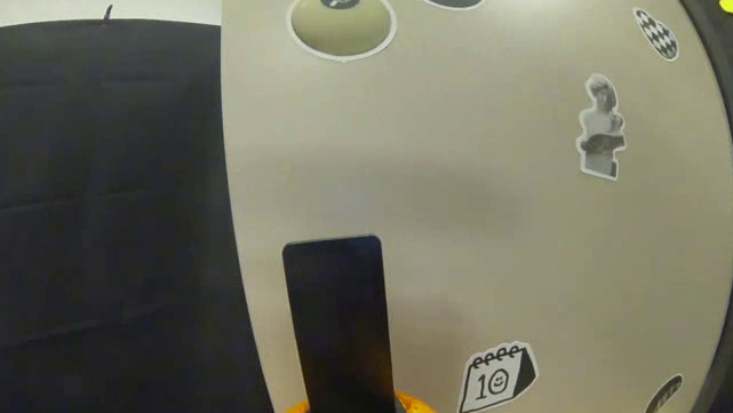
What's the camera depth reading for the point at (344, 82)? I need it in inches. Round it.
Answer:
Its depth is about 5in.
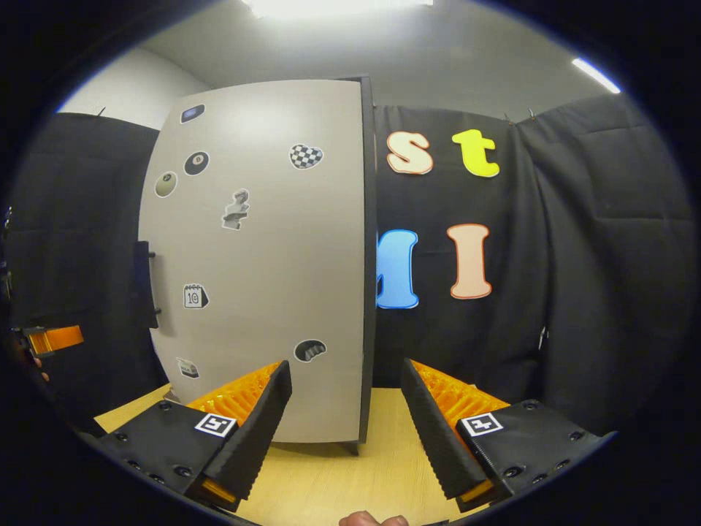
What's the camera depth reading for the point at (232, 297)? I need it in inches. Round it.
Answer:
Its depth is about 12in.
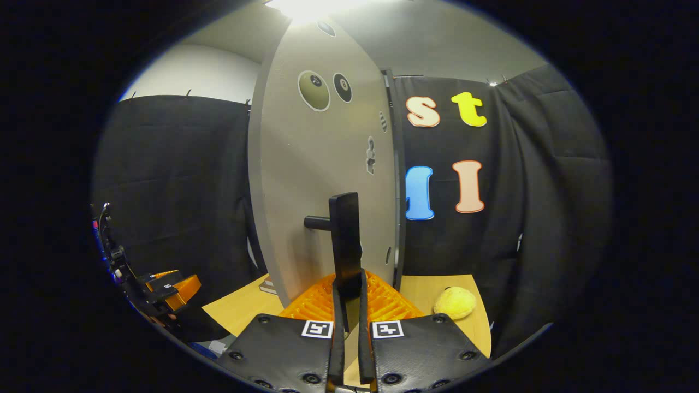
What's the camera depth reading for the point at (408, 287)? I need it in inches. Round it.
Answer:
Its depth is about 29in.
